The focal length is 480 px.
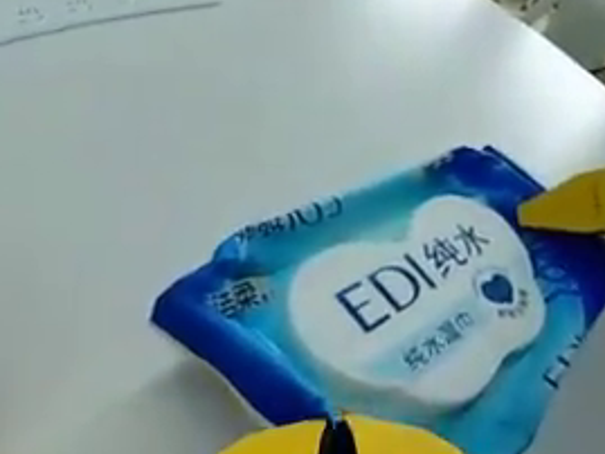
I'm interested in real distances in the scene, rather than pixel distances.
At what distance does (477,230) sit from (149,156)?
0.553 feet

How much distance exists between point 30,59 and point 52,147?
93 millimetres

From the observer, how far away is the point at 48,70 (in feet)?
0.87

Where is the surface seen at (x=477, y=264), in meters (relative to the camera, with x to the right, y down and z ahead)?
(0.068, 0.015, 0.176)

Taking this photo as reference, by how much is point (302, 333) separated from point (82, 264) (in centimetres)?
11.2

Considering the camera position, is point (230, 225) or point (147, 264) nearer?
point (147, 264)

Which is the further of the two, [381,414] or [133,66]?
[133,66]

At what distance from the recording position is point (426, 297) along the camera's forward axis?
0.16 m

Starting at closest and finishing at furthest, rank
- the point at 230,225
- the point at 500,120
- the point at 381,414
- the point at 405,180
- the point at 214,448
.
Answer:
the point at 381,414, the point at 214,448, the point at 405,180, the point at 230,225, the point at 500,120

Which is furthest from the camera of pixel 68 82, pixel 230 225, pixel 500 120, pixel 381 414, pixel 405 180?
pixel 500 120

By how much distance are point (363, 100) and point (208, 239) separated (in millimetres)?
168

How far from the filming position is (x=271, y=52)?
338 millimetres

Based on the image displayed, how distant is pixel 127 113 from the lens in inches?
10.18

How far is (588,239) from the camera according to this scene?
193 millimetres

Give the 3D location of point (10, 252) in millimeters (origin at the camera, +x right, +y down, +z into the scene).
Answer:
(-132, 13, 186)

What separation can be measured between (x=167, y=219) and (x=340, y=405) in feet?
0.43

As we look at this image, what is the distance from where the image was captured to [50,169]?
0.22 meters

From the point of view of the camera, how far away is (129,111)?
0.858ft

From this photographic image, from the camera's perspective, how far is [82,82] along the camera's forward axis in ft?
0.88

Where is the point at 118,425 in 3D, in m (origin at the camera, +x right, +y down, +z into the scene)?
(-0.069, 0.073, 0.156)

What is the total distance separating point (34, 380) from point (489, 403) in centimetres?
16.5

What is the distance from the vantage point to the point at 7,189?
205 millimetres
